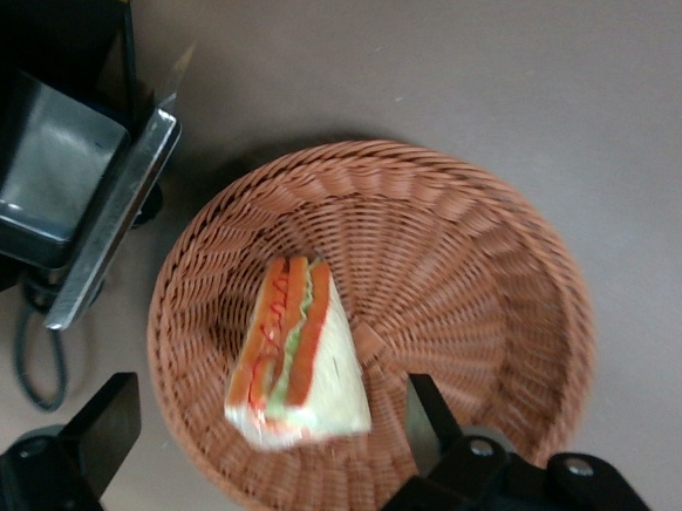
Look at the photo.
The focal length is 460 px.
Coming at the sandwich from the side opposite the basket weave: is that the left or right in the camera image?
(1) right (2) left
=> 2
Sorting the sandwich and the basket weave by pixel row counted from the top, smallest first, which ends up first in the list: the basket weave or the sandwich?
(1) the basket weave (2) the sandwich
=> 1
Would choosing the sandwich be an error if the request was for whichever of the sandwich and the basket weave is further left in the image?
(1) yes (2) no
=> 2
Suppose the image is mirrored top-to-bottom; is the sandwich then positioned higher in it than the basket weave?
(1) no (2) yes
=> 2
